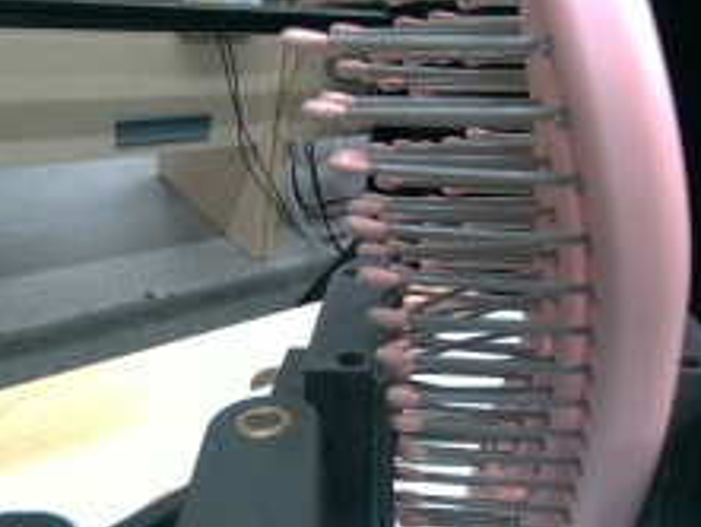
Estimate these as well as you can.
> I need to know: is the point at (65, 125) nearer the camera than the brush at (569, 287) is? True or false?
False
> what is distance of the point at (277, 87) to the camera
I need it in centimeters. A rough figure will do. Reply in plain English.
The point at (277, 87) has a depth from the camera of 164 cm.
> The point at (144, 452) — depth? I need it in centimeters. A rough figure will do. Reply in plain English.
The estimated depth of the point at (144, 452) from the camera is 43 cm.
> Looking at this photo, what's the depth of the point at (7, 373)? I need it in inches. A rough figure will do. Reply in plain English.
The point at (7, 373) has a depth from the camera of 53 in.
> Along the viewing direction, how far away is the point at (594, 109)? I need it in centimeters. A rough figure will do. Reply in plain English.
The range from the camera to the point at (594, 109) is 6 cm.
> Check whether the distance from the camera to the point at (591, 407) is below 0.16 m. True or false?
True
